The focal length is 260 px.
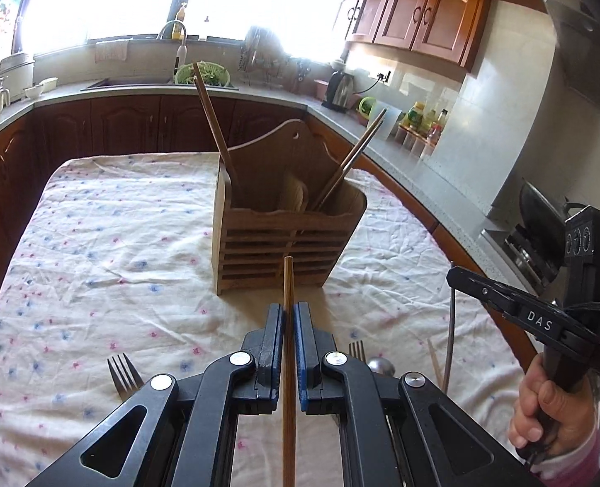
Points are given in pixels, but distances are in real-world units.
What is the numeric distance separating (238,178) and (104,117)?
1113mm

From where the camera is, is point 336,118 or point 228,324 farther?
point 336,118

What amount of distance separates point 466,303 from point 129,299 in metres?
0.531

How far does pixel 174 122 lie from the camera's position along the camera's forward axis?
0.990 m

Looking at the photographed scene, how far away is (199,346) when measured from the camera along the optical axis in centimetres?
22.3

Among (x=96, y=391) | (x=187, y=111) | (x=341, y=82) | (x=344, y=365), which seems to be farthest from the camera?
(x=341, y=82)

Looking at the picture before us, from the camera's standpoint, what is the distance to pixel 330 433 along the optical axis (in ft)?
0.631

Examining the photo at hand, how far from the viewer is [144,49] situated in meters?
0.996

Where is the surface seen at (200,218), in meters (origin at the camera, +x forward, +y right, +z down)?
(0.360, -0.148, -0.037)

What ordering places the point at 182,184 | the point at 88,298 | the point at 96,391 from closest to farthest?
1. the point at 96,391
2. the point at 88,298
3. the point at 182,184

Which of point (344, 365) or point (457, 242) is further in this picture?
point (457, 242)

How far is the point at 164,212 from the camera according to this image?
34.8 cm

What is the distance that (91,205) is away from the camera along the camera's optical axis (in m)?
0.308

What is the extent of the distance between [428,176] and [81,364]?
984 millimetres

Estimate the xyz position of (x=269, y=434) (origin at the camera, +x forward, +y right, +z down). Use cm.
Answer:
(17.8, -2.4, 16.8)

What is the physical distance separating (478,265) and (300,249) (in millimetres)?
469

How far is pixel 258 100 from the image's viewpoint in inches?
42.41

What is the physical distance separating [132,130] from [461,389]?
1402 mm

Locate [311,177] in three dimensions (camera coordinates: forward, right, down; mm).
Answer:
(286, 14, -76)

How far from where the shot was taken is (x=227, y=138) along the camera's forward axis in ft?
3.807

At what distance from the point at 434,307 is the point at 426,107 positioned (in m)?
1.204

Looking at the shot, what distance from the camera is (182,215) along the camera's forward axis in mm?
355

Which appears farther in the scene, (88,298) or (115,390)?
(88,298)
